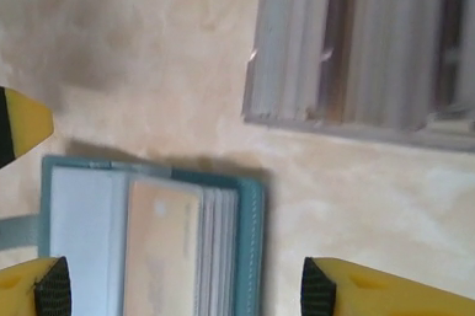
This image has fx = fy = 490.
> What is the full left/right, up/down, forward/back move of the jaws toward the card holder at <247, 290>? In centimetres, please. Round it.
right: 3; down: 10; forward: 9
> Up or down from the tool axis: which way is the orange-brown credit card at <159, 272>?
down
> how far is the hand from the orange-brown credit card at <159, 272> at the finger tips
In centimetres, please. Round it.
15
